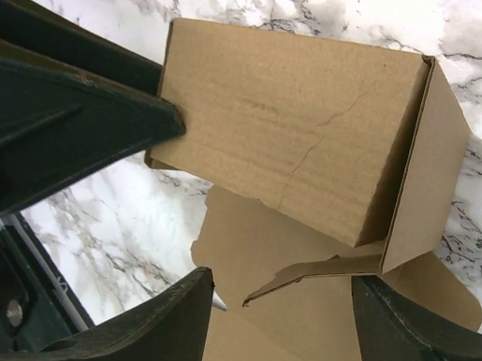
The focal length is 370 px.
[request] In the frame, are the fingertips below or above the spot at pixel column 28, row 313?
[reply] above
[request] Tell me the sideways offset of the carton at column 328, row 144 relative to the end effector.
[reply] right 1.6 centimetres
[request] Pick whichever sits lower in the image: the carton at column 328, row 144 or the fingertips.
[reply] the fingertips
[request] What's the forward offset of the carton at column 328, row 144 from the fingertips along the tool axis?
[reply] about 1.1 centimetres
